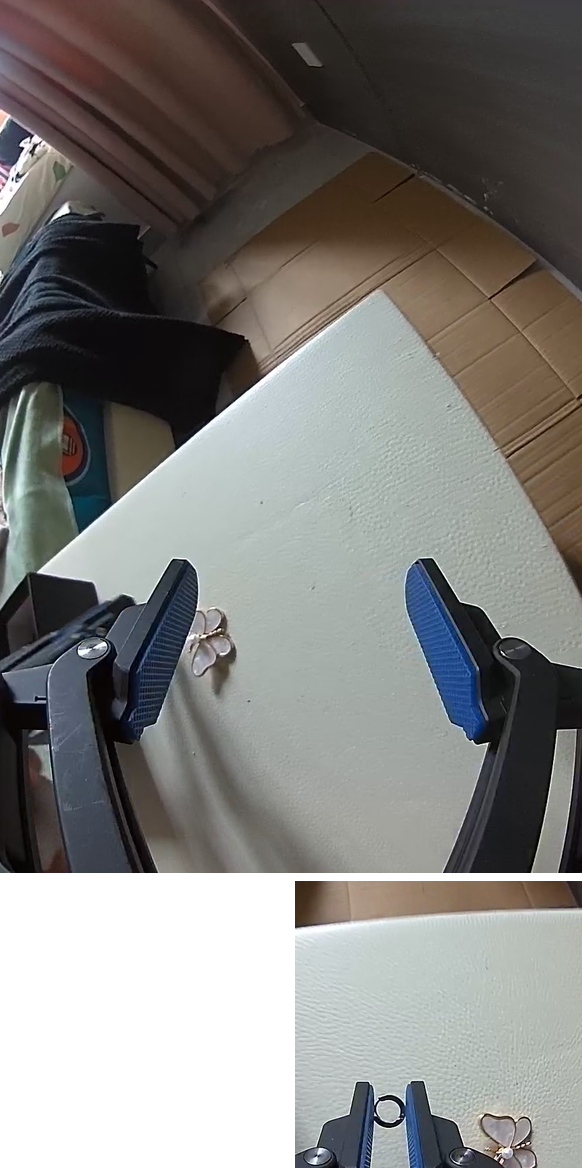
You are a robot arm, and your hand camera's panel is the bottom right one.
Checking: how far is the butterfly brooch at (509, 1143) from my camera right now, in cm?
15.1 cm

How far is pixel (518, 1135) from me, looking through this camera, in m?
0.153 m

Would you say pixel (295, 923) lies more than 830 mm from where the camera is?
no

